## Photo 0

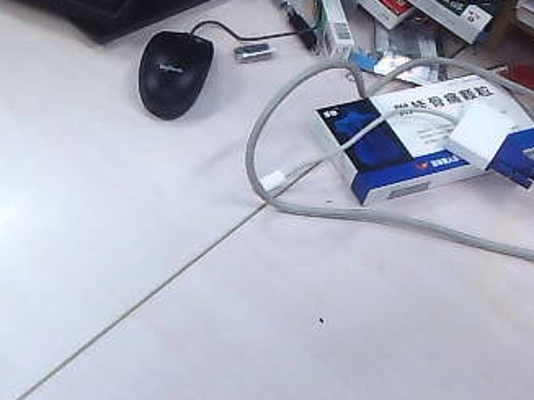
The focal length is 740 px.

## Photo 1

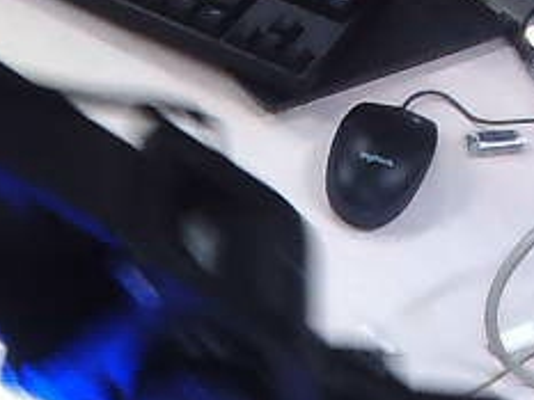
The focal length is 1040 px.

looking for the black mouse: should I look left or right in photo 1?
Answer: right
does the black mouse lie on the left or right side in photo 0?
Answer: left
